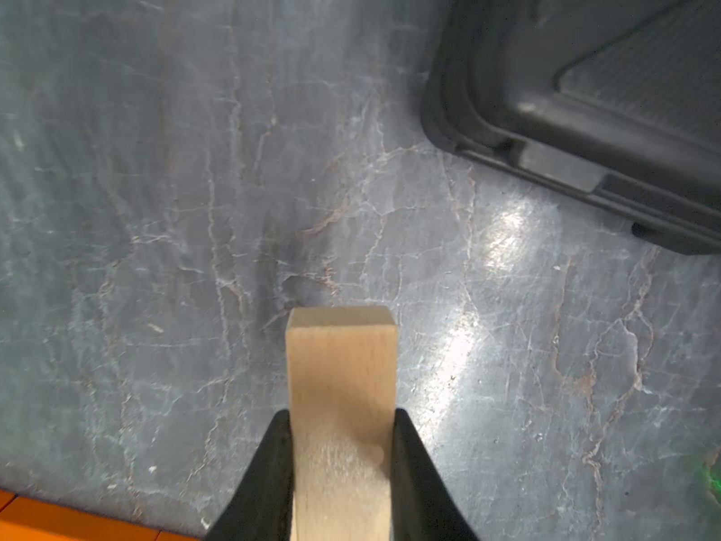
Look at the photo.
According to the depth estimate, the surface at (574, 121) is 3 inches from the camera.
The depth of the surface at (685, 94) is 3 inches.
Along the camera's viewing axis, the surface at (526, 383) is 7 inches out.
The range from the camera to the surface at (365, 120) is 5 inches.
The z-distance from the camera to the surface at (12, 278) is 6 inches.
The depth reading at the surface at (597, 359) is 7 inches.
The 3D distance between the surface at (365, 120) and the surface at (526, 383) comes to 6 inches.
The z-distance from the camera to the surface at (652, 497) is 7 inches.
